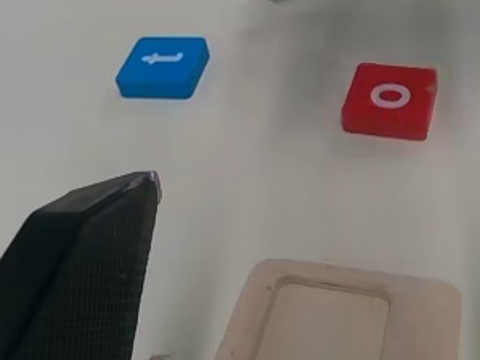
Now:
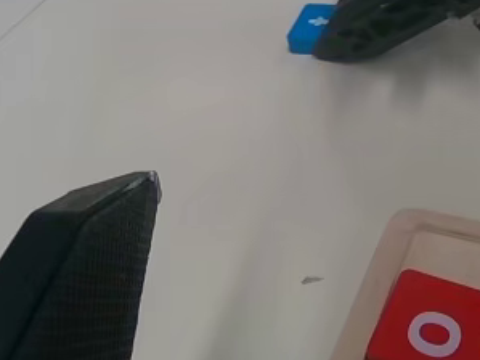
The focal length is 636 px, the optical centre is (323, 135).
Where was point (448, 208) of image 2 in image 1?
[317, 252]
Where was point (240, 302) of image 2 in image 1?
out of view
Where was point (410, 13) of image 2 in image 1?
moved
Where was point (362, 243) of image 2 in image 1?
[218, 304]
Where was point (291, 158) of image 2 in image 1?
hidden
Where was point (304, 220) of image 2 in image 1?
[152, 282]
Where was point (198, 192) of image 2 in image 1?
hidden
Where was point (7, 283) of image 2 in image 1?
on the gripper
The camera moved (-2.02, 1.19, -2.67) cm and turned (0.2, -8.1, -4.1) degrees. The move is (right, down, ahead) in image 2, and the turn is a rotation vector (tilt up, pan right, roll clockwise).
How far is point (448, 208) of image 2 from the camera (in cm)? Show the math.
Match in image 1: (317, 252)
Lens distortion: small
With the camera's turn undone = (317, 252) rotated by (-0.2, 8.1, 4.1) degrees = (399, 258)
Parallax in y = 258 - 208 = 50 px
Pixels from centre = 258 - 135 = 123 px
Depth = (focal length × move down - pixels from centre × move ahead) / parallax = (636 × 1.19 - 123 × (-2.67)) / 50 = (756.84 - (-328.41)) / 50 = 1085.25 / 50 = 21.7 cm
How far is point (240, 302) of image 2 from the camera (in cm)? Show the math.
Match in image 1: out of view, so can't triangulate
Depth by eye ≈ 19.8 cm
